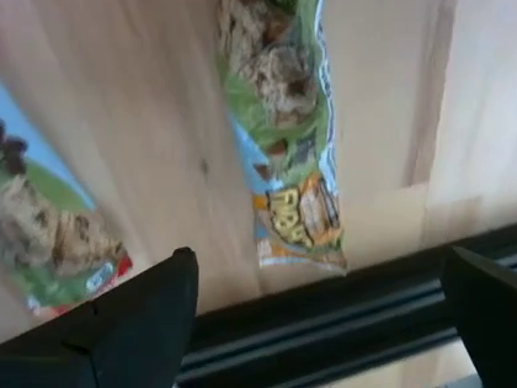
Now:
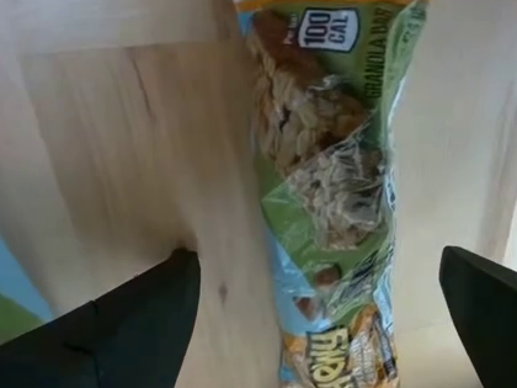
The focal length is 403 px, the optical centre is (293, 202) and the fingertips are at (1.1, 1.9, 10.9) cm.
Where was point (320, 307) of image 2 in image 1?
[274, 171]
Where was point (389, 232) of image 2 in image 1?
[325, 113]
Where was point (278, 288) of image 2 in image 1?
[243, 159]
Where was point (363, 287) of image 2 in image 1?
[308, 157]
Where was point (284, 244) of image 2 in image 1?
[243, 124]
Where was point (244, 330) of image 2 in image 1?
[224, 198]
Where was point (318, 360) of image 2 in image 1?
[277, 213]
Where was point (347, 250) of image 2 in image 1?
[292, 128]
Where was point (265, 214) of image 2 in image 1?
[227, 102]
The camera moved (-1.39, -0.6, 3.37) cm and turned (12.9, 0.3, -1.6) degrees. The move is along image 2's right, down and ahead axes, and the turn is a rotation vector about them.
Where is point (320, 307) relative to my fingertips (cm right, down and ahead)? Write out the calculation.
Same point in image 1: (274, 171)
Lens distortion: small
With the camera's turn undone = (274, 171) rotated by (-12.9, -0.3, 1.6) degrees = (271, 262)
Disparity in x = 271 − 320 = -49 px
Pixels from centre = 271 − 293 = -22 px
Depth = (focal length × move right − pixels from centre × move ahead) ÷ disparity = (403 × (-1.39) − (-22) × 3.37) ÷ (-49) = (-560.17 − (-74.14)) ÷ (-49) = -486.03 ÷ (-49) = 9.9 cm
Right of the camera = (x − centre x) × depth ÷ focal length = (320 − 293) × 9.9 ÷ 403 = 0.7 cm
Down from the camera = (y − centre y) × depth ÷ focal length = (307 − 202) × 9.9 ÷ 403 = 2.6 cm
From the fingertips = (right, down, depth) − fingertips = (0.7, 2.6, 9.9) − (1.1, 1.9, 10.9) = (-0.4, 0.7, -1.0) cm
Between the fingers? yes
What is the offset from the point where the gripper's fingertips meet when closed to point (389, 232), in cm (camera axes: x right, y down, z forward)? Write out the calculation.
Same point in image 1: (325, 113)
Lens distortion: small
With the camera's turn undone = (325, 113) rotated by (-12.9, -0.3, 1.6) degrees = (323, 206)
Disparity in x = 323 − 389 = -66 px
Pixels from centre = 323 − 293 = 30 px
Depth = (focal length × move right − pixels from centre × move ahead) ÷ disparity = (403 × (-1.39) − 30 × 3.37) ÷ (-66) = (-560.17 − 101.1) ÷ (-66) = -661.27 ÷ (-66) = 10.0 cm
Right of the camera = (x − centre x) × depth ÷ focal length = (389 − 293) × 10.0 ÷ 403 = 2.4 cm
Down from the camera = (y − centre y) × depth ÷ focal length = (232 − 202) × 10.0 ÷ 403 = 0.7 cm
From the fingertips = (right, down, depth) − fingertips = (2.4, 0.7, 10.0) − (1.1, 1.9, 10.9) = (1.3, -1.2, -0.9) cm
Between the fingers? maybe
